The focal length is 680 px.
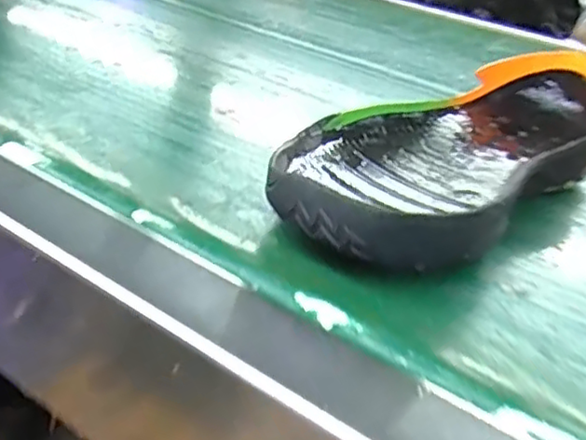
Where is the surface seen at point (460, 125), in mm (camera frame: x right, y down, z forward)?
(97, -55, 393)

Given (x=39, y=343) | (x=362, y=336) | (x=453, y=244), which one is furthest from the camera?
(x=39, y=343)

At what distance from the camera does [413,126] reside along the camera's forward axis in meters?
0.377

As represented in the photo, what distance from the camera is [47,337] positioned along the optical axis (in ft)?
2.771

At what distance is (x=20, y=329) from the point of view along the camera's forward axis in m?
0.840

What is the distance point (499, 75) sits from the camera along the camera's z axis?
42.3 cm

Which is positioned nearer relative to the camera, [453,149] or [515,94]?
[453,149]

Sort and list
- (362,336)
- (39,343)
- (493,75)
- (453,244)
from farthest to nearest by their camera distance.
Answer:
(39,343)
(493,75)
(453,244)
(362,336)

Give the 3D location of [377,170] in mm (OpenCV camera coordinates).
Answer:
(42, -25, 334)

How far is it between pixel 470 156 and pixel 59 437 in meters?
0.404

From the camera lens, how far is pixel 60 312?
84.6cm

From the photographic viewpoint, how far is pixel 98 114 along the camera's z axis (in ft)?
2.653

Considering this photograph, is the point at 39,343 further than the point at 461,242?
Yes

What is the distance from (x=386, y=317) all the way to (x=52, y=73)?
1.923ft

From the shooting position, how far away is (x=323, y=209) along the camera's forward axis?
9.32 inches

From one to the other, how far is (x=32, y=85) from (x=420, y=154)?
1.696 feet

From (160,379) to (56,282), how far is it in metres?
0.181

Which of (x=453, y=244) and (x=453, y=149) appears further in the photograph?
(x=453, y=149)

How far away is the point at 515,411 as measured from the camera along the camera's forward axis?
0.684 ft

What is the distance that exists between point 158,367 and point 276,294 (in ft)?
1.985

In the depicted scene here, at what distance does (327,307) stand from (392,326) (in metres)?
0.024

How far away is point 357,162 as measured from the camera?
335mm

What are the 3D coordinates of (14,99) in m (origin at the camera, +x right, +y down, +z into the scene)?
(-0.301, -0.131, 0.729)
